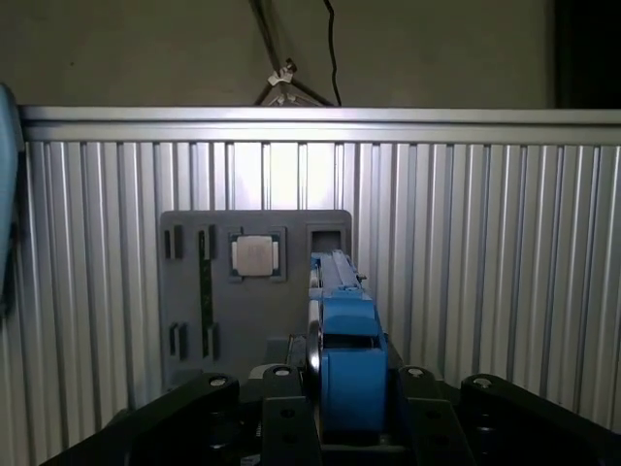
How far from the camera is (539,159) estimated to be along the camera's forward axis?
1.362ft

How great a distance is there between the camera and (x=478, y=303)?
0.432m

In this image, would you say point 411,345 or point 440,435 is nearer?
point 440,435

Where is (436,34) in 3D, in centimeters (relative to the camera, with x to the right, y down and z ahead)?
(38.4, -62.5, 117.0)

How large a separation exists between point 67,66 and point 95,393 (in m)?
1.159

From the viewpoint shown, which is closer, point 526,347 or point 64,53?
point 526,347

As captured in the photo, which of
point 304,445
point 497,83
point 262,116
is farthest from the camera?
point 497,83

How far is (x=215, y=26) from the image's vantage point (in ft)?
3.838

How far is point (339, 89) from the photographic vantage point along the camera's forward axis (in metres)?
1.181

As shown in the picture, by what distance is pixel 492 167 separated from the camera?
16.28 inches

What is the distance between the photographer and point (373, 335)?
128mm

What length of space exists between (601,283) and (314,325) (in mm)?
433

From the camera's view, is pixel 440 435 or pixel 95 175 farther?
pixel 95 175

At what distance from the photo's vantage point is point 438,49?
1.174m

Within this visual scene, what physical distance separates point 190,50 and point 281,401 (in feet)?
4.261

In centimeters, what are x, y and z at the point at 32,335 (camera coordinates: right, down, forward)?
(-32.0, 11.2, 43.5)

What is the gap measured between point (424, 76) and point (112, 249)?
1.078 m

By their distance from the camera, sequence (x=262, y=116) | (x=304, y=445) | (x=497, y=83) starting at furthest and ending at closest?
(x=497, y=83), (x=262, y=116), (x=304, y=445)

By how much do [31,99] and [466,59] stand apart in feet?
4.512

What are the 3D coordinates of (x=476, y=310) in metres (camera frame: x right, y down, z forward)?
(0.188, 0.082, 0.433)

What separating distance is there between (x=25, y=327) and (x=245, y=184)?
30.4 centimetres

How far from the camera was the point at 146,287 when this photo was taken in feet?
1.407

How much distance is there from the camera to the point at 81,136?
0.413 meters
